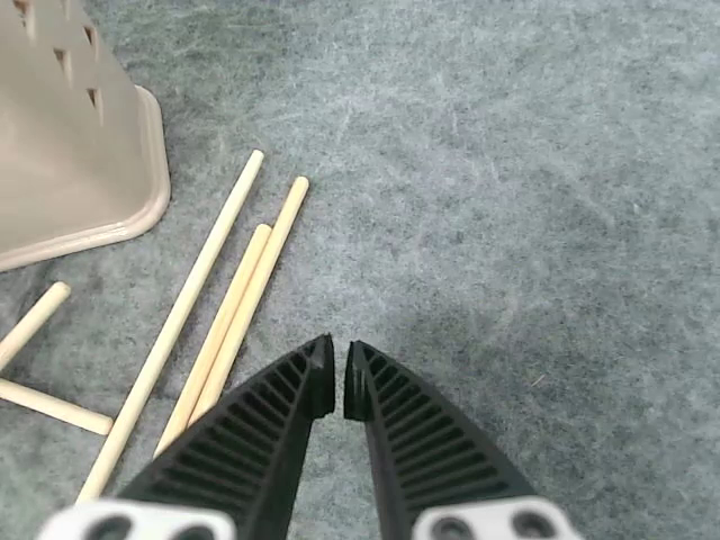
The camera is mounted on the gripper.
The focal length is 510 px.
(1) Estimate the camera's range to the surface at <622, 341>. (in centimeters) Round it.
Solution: 16
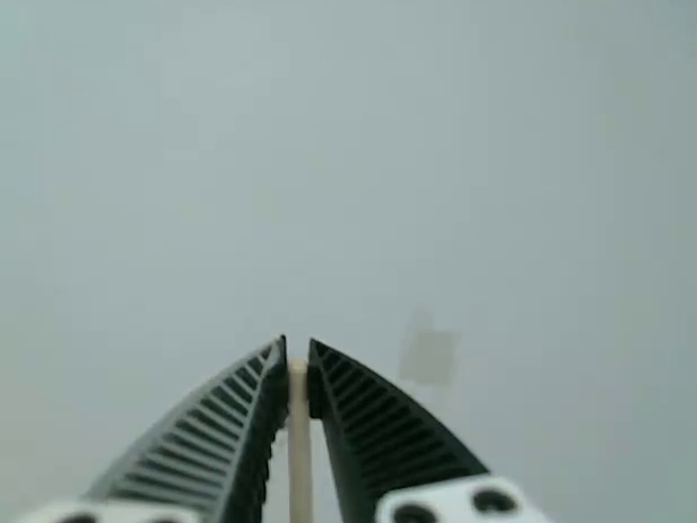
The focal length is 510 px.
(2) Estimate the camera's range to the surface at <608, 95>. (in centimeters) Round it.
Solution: 41
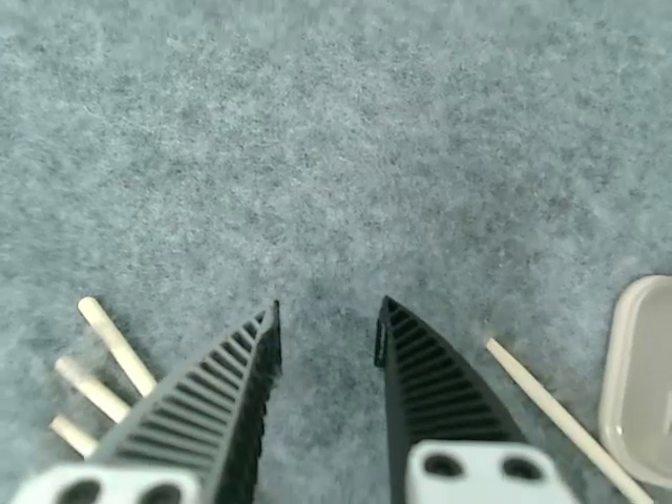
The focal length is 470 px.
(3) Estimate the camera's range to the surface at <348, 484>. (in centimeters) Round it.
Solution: 15
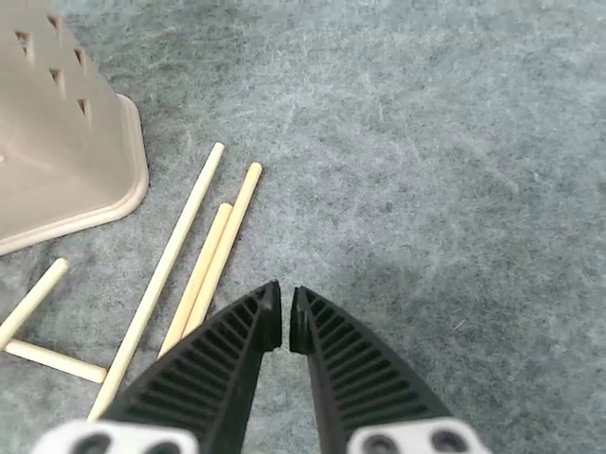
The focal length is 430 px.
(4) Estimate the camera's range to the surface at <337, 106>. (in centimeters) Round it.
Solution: 20
